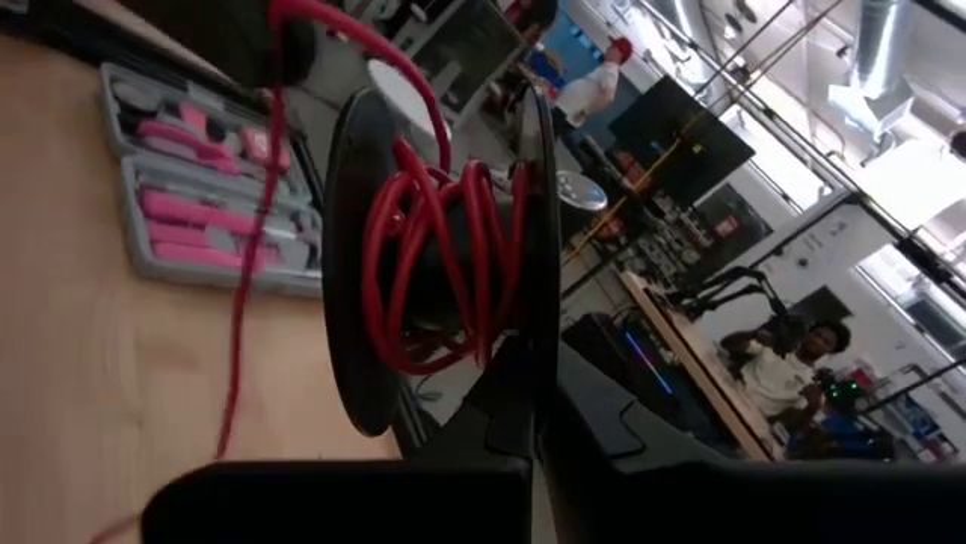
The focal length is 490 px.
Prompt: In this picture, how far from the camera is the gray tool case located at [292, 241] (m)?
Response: approximately 0.510 meters

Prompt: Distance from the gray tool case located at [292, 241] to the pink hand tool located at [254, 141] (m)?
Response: approximately 0.145 meters

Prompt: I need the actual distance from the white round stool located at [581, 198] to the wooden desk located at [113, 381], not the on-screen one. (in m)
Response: approximately 0.806 meters

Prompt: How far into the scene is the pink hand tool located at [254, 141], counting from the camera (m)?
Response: approximately 0.562 meters

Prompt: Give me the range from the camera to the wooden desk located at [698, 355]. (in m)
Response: approximately 2.196 meters

